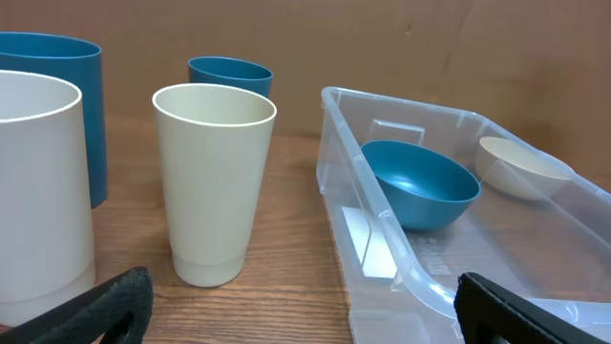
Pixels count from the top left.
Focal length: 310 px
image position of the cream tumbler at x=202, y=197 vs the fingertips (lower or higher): higher
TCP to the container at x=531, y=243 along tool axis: 23.2 centimetres
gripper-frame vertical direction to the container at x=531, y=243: down
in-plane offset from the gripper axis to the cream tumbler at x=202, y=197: 7.5 centimetres to the left; 4.3 centimetres down
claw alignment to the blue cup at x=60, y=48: 24.4 centimetres to the left; 5.0 centimetres up
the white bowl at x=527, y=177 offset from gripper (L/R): 28.4 centimetres to the right
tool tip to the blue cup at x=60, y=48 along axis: 25.7 centimetres
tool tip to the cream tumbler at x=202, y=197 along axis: 12.5 centimetres
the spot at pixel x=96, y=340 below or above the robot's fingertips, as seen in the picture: below
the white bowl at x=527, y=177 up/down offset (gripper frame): 10.6 centimetres down
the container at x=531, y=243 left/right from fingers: 27.7 centimetres to the right
